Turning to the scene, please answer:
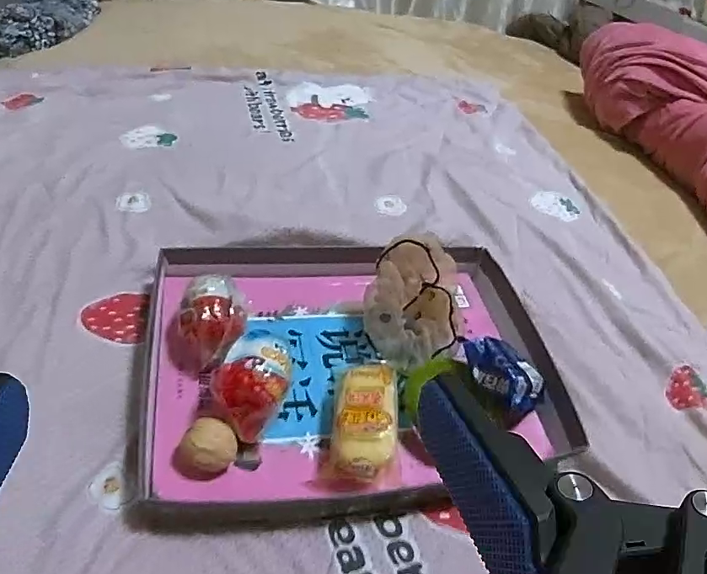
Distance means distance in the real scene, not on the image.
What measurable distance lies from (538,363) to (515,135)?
0.491 meters

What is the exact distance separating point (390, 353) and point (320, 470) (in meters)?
0.107

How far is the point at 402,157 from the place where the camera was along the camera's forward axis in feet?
2.134

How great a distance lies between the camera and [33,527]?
0.790 feet

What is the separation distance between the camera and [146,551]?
259 mm

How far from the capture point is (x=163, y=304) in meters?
0.405

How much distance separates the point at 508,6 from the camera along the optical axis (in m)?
2.602

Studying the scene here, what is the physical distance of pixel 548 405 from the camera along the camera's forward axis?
390 mm

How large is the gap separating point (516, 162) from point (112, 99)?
0.597 meters

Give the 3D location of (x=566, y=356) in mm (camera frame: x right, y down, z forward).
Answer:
(196, 65, 444)

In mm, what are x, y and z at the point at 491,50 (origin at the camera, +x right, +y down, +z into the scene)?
(408, -623, 1293)

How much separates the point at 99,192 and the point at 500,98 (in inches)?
29.87

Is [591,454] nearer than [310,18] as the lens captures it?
Yes

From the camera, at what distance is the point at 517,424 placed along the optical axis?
0.381 meters

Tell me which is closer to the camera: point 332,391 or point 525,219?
point 332,391

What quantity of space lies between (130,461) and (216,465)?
57mm

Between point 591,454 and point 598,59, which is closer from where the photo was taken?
point 591,454

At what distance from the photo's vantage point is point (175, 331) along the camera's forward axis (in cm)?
38.8

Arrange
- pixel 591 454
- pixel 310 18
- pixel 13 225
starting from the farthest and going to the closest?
pixel 310 18
pixel 13 225
pixel 591 454

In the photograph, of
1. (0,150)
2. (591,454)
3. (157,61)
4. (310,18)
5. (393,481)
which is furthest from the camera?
(310,18)

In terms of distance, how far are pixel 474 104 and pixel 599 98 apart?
28.2 centimetres

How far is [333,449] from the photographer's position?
1.046ft

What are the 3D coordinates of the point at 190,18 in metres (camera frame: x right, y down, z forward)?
(-0.393, -0.692, 1.160)
